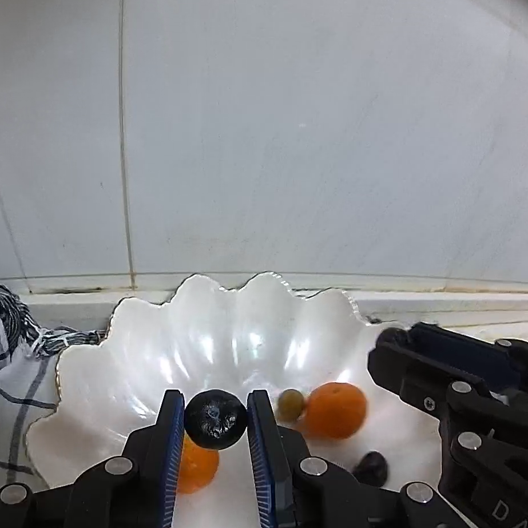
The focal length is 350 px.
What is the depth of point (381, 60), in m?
0.193
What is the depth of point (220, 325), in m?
0.287
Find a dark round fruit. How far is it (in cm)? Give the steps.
Position in the image: (214, 416)
Endpoints: (215, 389), (215, 449)
Size in pixels = 449 - 389 = 60 px
True size ~ 2.1 cm
Distance = focal length * true size / size in pixels = 350 * 2.1 / 60 = 12.2 cm
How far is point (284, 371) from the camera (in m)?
0.289
